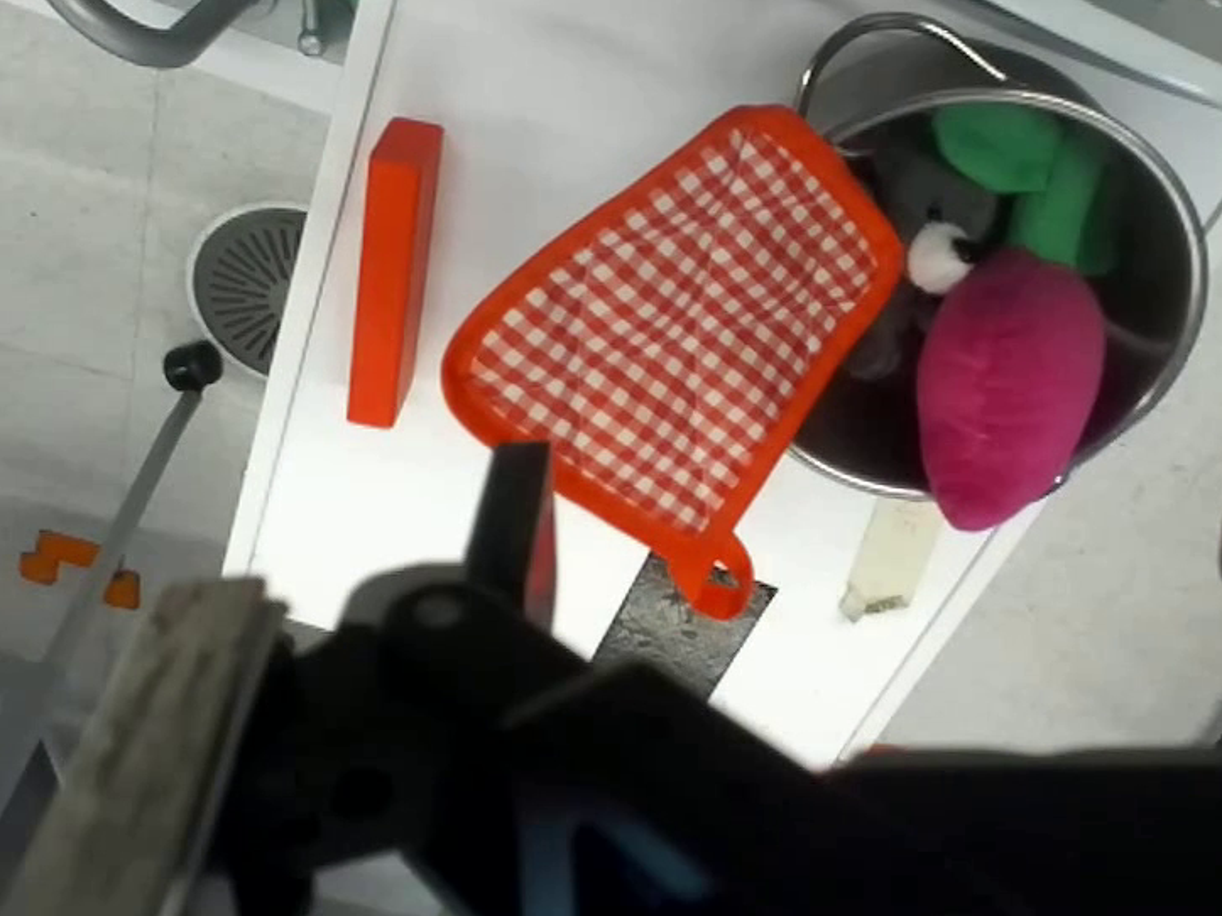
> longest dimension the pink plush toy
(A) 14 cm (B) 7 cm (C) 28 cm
(B) 7 cm
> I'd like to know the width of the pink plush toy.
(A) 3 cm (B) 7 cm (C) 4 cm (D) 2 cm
(C) 4 cm
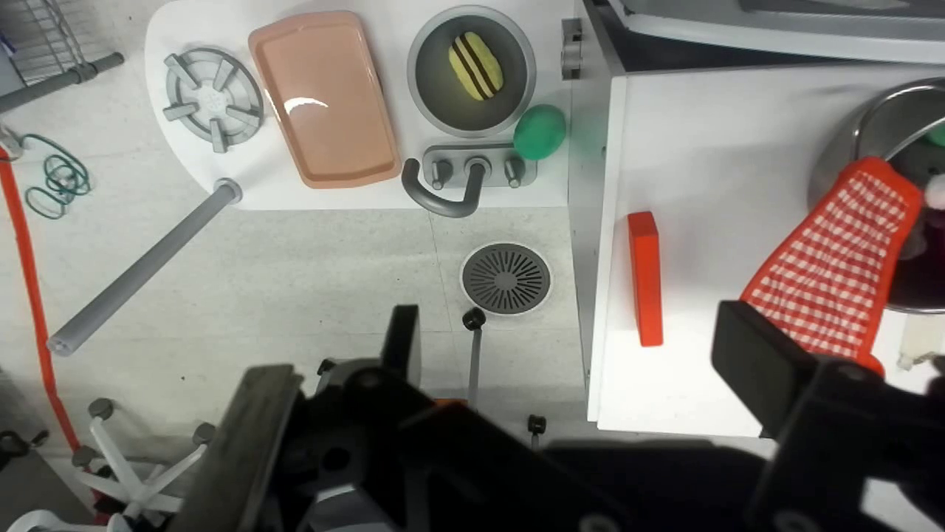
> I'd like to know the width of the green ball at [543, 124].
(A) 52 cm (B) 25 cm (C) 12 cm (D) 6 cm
(D) 6 cm
